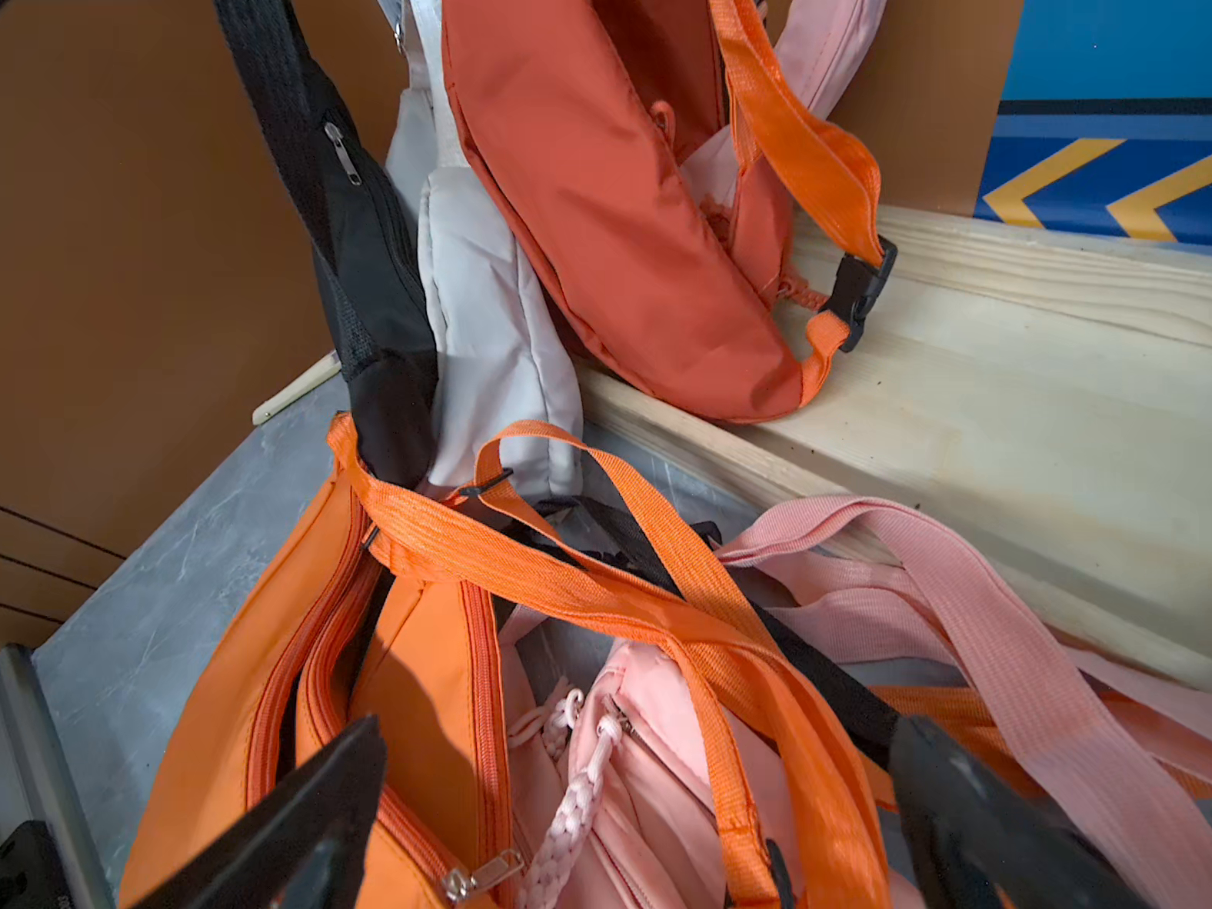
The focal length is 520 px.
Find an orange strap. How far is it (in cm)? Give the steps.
Location: (826, 168)
Opposite edges: (720, 49), (882, 258)
Apparent size = √((882 − 720)² + (258 − 49)²) = 264 px
Physical size ≈ 14.0 cm
Depth = focal length × physical size ÷ apparent size = 520 × 14.0 ÷ 264 = 27.6 cm
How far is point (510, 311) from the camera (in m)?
0.30
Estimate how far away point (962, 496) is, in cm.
31.5
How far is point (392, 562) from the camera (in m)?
0.29
